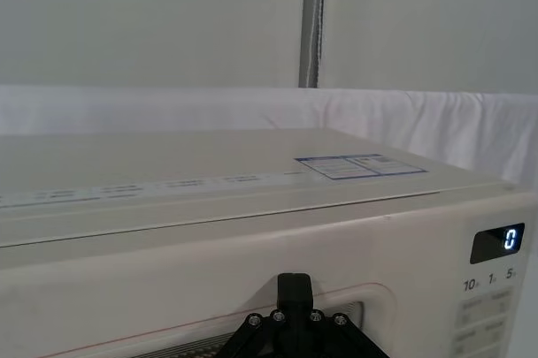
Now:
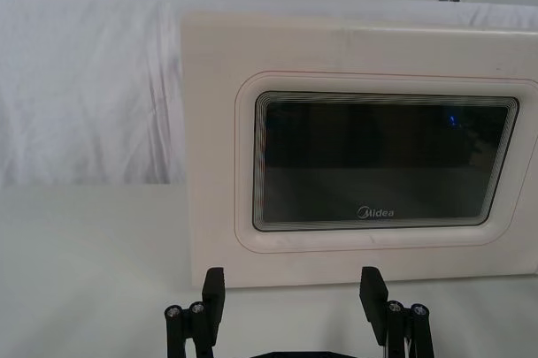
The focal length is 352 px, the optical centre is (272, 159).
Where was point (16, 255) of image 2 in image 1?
out of view
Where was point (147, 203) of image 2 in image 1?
out of view
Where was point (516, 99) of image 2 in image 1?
[358, 302]
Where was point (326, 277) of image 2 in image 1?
out of view
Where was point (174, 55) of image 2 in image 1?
out of view
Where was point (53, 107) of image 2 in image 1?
out of view
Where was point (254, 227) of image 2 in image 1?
out of view
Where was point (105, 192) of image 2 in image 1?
out of view
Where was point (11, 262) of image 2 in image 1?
out of view
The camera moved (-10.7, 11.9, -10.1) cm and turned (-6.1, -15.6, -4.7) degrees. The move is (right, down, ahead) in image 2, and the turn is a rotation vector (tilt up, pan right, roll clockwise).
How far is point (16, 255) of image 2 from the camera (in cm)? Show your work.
Match in image 1: out of view, so can't triangulate
Estimated depth: about 38.7 cm
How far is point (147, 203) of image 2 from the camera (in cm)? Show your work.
Match in image 1: out of view, so can't triangulate
Estimated depth: about 50.5 cm
